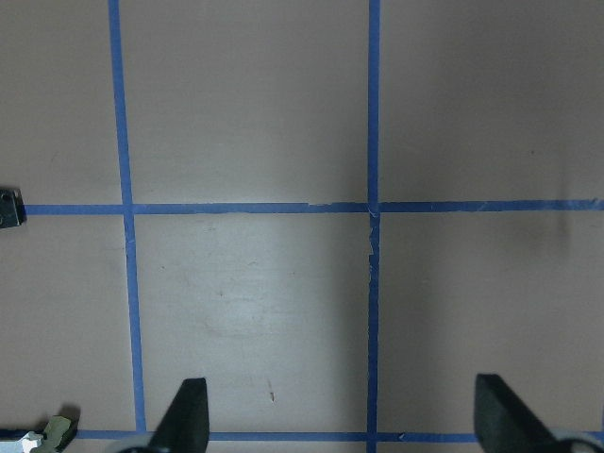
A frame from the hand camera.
<question>Say the depth of the surface at column 236, row 322. Use a full sentence.</question>
<answer>Along the camera's viewing axis, the surface at column 236, row 322 is 44.3 cm out.</answer>
<question>Could you tell me how far apart the surface at column 341, row 435 and the surface at column 427, row 92 really are? Use a full sentence.</question>
<answer>The segment joining the surface at column 341, row 435 and the surface at column 427, row 92 has a length of 35.5 cm.</answer>
<question>How far away does the surface at column 584, row 244 sit from the point where this was shot? Use a full sentence.</question>
<answer>The distance between the lens and the surface at column 584, row 244 is 42.4 cm.</answer>
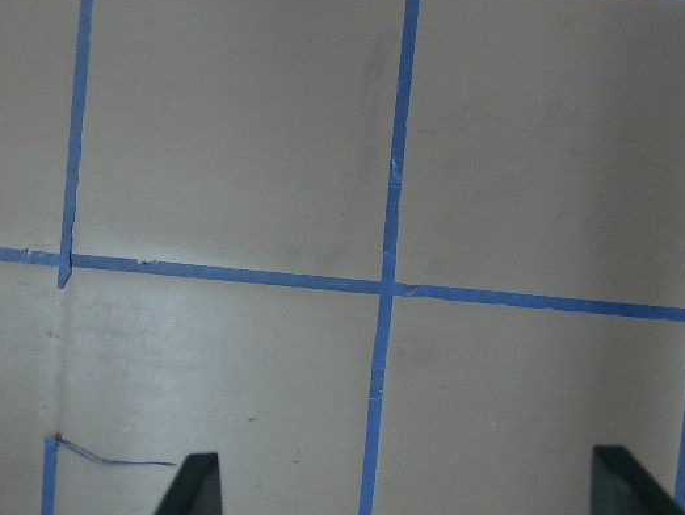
<question>Say the depth of the surface at column 614, row 159. Use a full sentence.</question>
<answer>Along the camera's viewing axis, the surface at column 614, row 159 is 44.8 cm out.</answer>
<question>Could you tell me how far apart the surface at column 402, row 156 and the surface at column 162, row 304 really are? Use a full sentence.</question>
<answer>The segment joining the surface at column 402, row 156 and the surface at column 162, row 304 has a length of 21.4 cm.</answer>
<question>How far away does the surface at column 559, row 425 sit from the point where this was shot? Use a full sentence.</question>
<answer>The distance between the lens and the surface at column 559, row 425 is 46.4 cm.</answer>
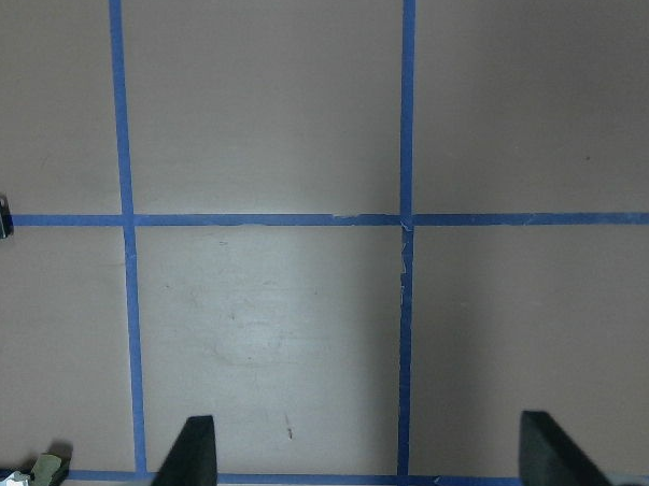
<question>Say the depth of the surface at column 186, row 384. Use a full sentence.</question>
<answer>Along the camera's viewing axis, the surface at column 186, row 384 is 45.1 cm out.</answer>
<question>Could you tell me how far apart the surface at column 611, row 198 and the surface at column 11, row 404 really are? Use a full sentence.</question>
<answer>The segment joining the surface at column 611, row 198 and the surface at column 11, row 404 has a length of 56.4 cm.</answer>
<question>How far away does the surface at column 53, row 75 sit from the point where this was shot? Use a full sentence.</question>
<answer>The distance between the lens and the surface at column 53, row 75 is 42.0 cm.</answer>
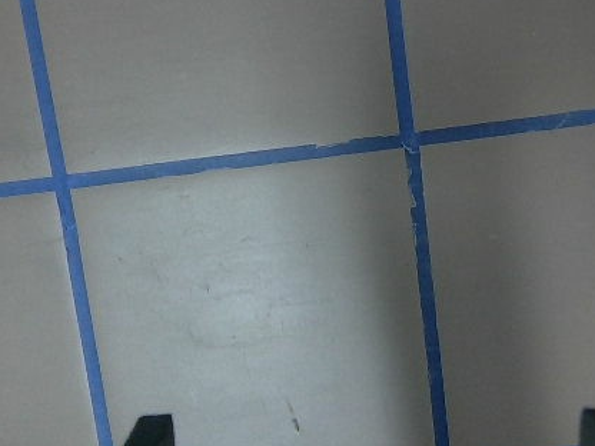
<question>Say the depth of the surface at column 149, row 355. Use a full sentence.</question>
<answer>Along the camera's viewing axis, the surface at column 149, row 355 is 48.1 cm out.</answer>
<question>Could you tell me how far apart the surface at column 532, row 320 and the surface at column 5, row 443 really are? Use a full sentence.</question>
<answer>The segment joining the surface at column 532, row 320 and the surface at column 5, row 443 has a length of 39.0 cm.</answer>
<question>How far away does the surface at column 132, row 300 sit from the point where this was shot? Use a full sentence.</question>
<answer>The distance between the lens and the surface at column 132, row 300 is 47.4 cm.</answer>
